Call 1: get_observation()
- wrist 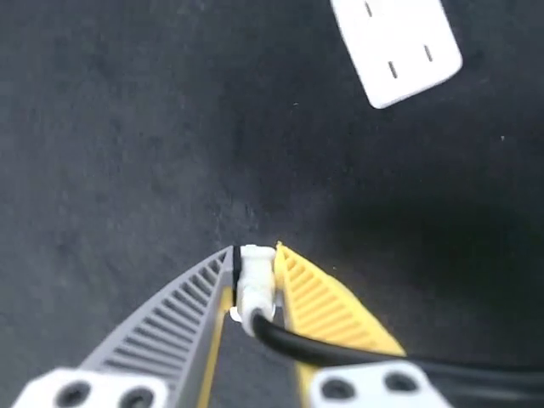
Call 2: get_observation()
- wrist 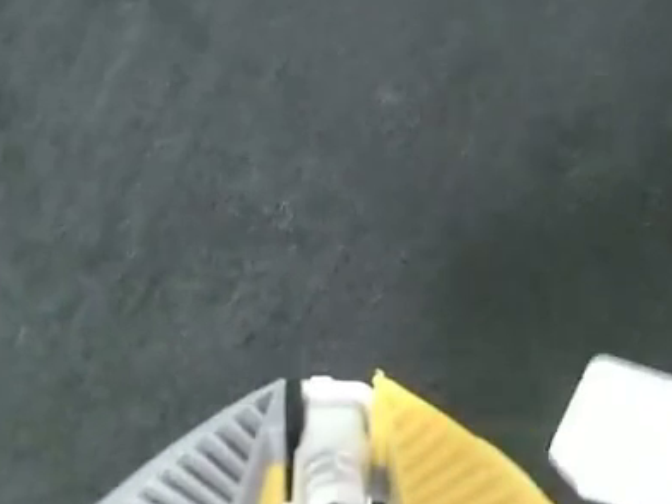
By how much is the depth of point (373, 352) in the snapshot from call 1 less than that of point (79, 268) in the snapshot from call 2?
91 mm

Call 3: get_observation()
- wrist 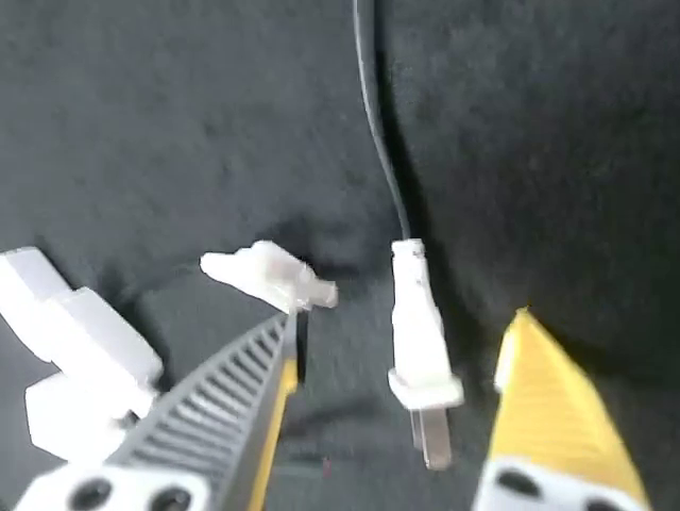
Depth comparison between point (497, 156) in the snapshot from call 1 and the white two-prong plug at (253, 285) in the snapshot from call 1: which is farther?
Point (497, 156) in the snapshot from call 1

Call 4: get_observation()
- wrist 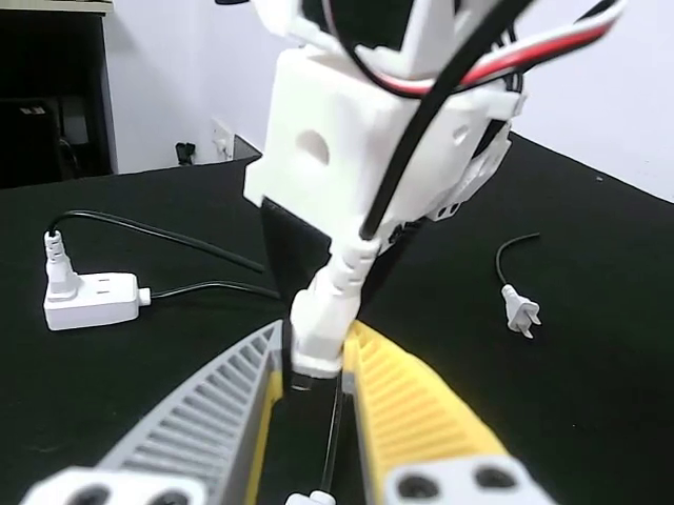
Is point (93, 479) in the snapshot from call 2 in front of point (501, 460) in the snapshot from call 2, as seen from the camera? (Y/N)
N

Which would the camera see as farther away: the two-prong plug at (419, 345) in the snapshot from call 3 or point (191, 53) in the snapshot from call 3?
Point (191, 53) in the snapshot from call 3

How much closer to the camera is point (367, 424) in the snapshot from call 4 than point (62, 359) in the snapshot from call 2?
86 mm

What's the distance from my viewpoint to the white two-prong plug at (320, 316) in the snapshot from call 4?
Around 120 mm

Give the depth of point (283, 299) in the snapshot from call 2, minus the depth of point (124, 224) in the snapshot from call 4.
-98 mm

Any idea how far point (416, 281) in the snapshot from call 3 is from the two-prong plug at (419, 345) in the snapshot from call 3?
Around 15 mm

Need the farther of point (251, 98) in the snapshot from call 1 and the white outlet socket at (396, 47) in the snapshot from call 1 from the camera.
Point (251, 98) in the snapshot from call 1

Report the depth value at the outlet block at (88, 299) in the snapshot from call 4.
Around 283 mm

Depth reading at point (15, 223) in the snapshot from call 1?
Around 190 mm

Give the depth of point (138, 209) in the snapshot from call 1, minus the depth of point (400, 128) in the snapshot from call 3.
62 mm

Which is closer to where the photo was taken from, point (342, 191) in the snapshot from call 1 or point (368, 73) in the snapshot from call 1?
Point (368, 73) in the snapshot from call 1

